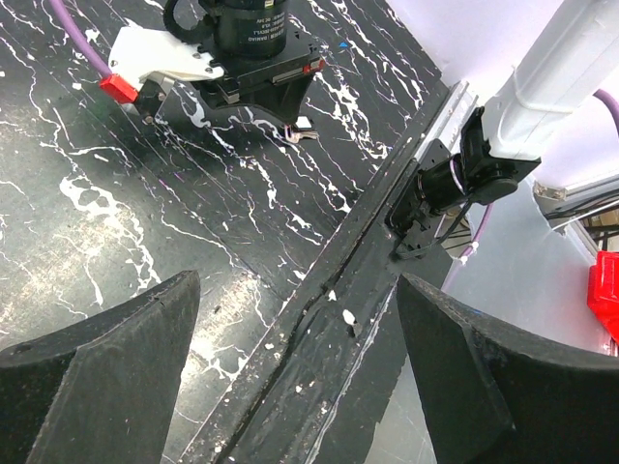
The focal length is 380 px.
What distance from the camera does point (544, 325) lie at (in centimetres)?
59.6

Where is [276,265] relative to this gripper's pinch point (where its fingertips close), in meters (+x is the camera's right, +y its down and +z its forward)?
(-0.023, 0.011, 0.212)

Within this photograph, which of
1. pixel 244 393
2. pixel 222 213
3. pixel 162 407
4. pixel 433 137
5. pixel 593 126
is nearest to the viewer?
pixel 162 407

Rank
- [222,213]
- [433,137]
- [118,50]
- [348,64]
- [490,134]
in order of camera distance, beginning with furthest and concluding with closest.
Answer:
[433,137] > [348,64] > [490,134] > [222,213] > [118,50]

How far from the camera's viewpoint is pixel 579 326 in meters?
0.658

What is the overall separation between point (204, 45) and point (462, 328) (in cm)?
27.0

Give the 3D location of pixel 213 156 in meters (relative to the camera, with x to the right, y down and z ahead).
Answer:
(-0.084, -0.075, 0.359)

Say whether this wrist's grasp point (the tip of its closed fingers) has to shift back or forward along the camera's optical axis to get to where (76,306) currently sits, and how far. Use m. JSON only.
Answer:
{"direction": "forward", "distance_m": 0.114}

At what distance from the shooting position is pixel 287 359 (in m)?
0.345

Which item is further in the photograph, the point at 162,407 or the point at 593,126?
the point at 593,126

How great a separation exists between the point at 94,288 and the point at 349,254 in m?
0.253

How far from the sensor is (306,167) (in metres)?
0.417

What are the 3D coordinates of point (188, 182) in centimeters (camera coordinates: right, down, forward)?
(-10.2, -4.7, 33.7)

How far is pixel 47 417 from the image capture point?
0.062 m

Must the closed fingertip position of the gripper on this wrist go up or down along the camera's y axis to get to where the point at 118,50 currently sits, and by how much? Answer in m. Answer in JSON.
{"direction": "up", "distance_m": 0.146}

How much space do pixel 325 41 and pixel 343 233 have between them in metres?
0.267

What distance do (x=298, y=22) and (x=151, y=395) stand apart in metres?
0.494

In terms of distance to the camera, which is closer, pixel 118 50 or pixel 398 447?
pixel 118 50

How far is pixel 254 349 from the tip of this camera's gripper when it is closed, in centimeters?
19.8

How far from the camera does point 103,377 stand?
0.256 ft

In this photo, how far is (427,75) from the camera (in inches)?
24.44

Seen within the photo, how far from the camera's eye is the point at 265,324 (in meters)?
0.338

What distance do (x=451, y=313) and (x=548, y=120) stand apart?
0.326m

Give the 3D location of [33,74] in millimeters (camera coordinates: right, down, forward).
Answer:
(-210, -125, 292)

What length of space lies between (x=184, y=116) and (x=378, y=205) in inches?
9.71

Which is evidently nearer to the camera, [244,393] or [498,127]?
[244,393]

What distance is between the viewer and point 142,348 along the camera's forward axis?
0.320ft
